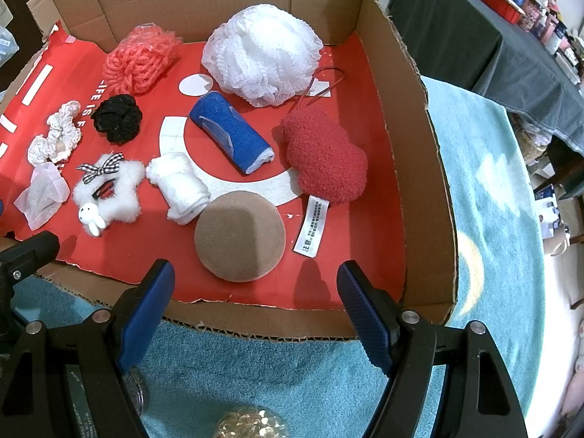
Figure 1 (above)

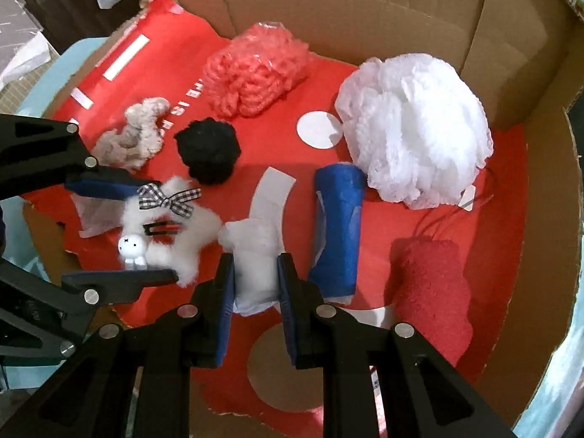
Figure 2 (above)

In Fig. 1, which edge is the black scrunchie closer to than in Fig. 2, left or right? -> Left
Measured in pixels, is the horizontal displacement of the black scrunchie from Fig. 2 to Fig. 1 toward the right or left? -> Left
